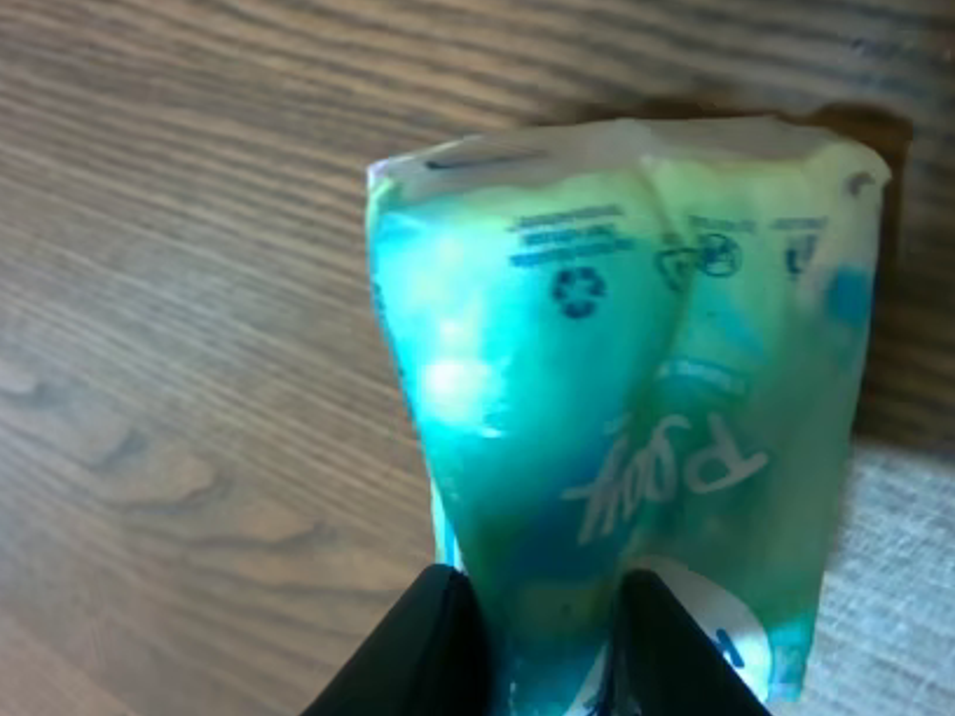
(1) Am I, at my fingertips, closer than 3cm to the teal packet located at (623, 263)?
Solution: No
